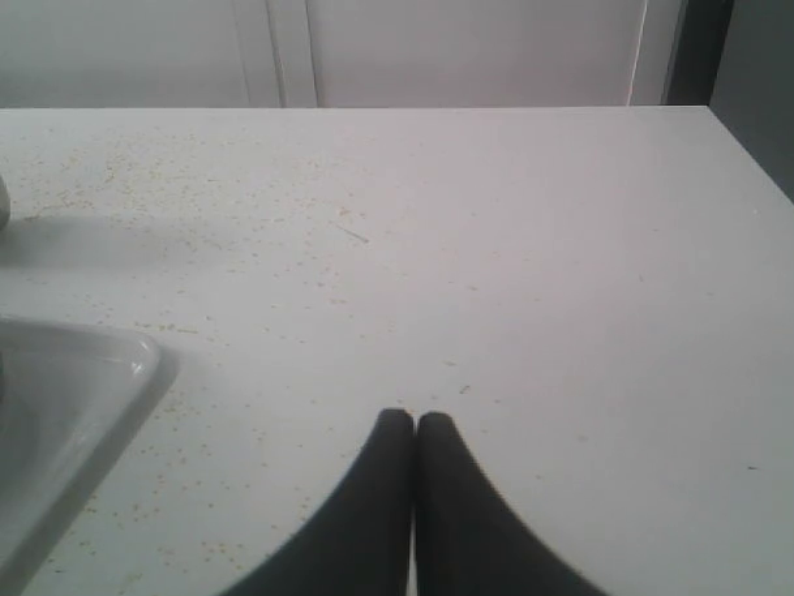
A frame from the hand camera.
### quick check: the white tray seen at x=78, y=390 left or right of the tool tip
left

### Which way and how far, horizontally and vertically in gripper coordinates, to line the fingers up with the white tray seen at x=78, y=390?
left by 18.4 centimetres, down by 11.0 centimetres

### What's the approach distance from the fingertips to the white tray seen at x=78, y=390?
approx. 21.8 centimetres

